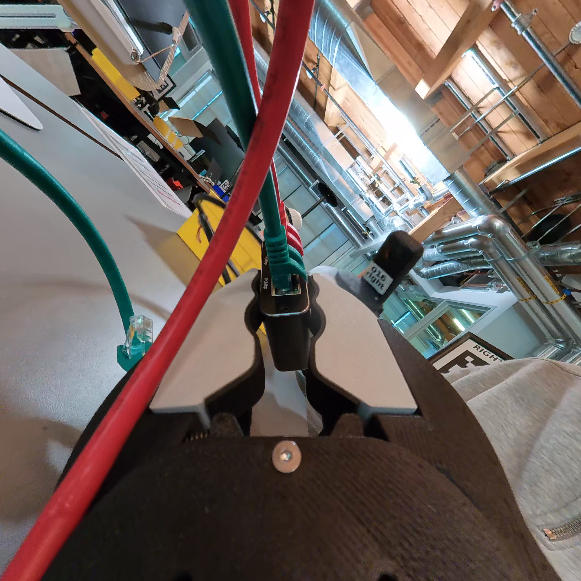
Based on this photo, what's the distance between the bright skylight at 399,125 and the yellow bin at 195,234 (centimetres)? 286
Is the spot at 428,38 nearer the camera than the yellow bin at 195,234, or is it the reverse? yellow bin at 195,234
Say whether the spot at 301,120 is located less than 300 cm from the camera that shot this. no
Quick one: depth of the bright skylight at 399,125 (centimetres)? 247
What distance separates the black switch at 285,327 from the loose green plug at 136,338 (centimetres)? 8
